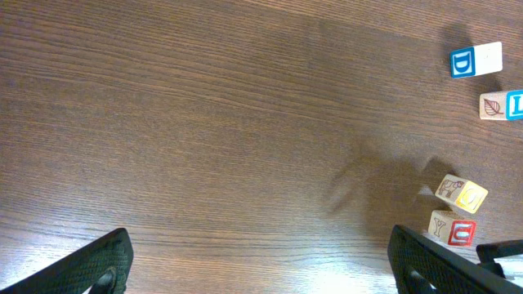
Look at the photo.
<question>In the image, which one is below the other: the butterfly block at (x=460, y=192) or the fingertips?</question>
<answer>the fingertips</answer>
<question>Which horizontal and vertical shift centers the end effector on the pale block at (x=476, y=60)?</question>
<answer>22.0 cm right, then 3.4 cm up</answer>
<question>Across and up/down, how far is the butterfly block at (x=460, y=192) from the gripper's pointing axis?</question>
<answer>22.0 cm right, then 10.0 cm down</answer>
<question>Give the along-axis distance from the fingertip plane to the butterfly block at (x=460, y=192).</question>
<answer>16.9 cm</answer>
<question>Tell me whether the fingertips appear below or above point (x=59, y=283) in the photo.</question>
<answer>above</answer>
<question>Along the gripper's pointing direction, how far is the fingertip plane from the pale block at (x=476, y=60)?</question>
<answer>21.1 cm</answer>
